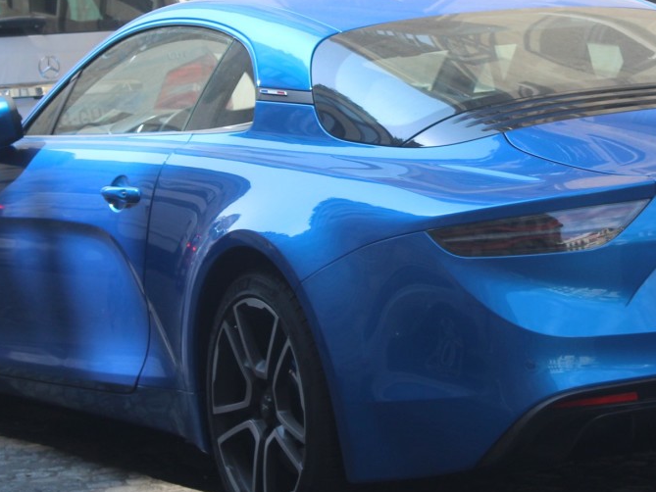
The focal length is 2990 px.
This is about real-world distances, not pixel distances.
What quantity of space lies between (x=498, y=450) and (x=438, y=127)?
0.94m

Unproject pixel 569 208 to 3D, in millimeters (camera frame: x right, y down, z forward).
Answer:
(532, -83, 6580)

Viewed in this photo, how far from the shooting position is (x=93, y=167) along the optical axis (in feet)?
28.2

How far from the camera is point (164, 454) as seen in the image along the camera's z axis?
367 inches

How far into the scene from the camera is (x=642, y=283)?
661 centimetres

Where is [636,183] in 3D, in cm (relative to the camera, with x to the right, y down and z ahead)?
(69, -14, 665)

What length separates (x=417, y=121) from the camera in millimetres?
7269

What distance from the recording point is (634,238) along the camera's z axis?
6.60 m

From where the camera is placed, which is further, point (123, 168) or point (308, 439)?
point (123, 168)

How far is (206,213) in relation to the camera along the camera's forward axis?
768cm

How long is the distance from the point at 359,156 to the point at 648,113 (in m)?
0.73

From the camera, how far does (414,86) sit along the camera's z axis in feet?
24.4

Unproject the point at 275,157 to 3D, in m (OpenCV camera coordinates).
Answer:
(-0.13, -0.22, 7.56)

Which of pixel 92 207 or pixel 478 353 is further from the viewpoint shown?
pixel 92 207

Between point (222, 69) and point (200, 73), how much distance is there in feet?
0.60

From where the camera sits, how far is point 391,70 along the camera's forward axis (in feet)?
24.8

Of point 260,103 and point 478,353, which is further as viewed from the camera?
point 260,103

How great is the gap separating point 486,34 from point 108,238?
127 cm

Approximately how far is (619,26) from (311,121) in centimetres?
111

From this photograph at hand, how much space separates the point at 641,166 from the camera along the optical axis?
680 cm

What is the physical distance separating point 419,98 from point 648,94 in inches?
23.9
